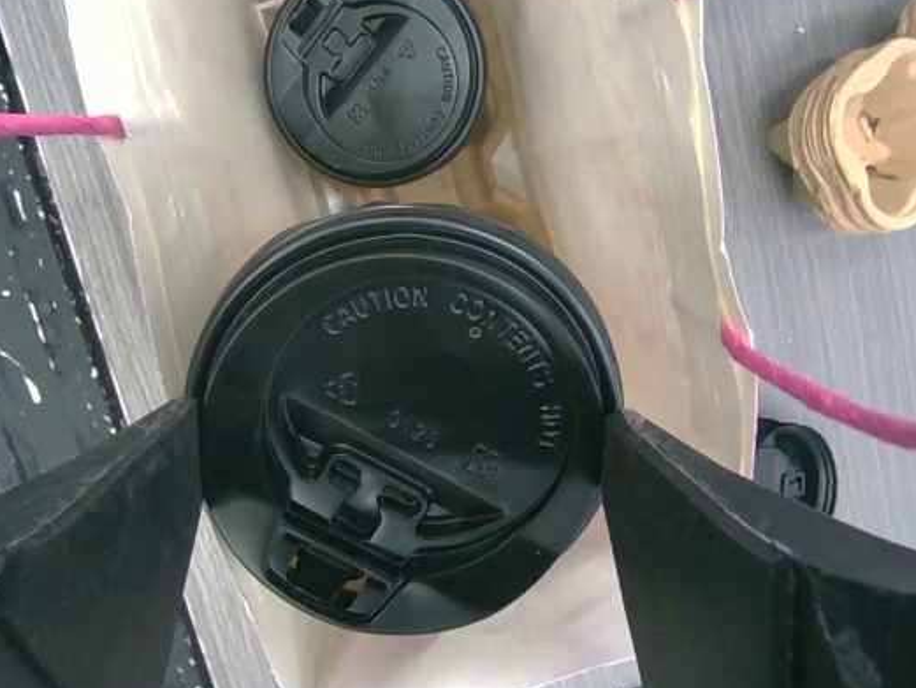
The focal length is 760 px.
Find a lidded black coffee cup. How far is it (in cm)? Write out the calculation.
Pixel: (394, 405)
Edge pixels: (379, 209), (436, 631)
Span in the image = √((436 − 379)² + (631 − 209)²) = 426 px
Physical span ≈ 8.4 cm
Distance = focal length × physical span / span in the image = 760 × 8.4 / 426 = 15.0 cm
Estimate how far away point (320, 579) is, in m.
0.148
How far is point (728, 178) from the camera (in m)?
0.512
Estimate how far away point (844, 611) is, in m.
0.061
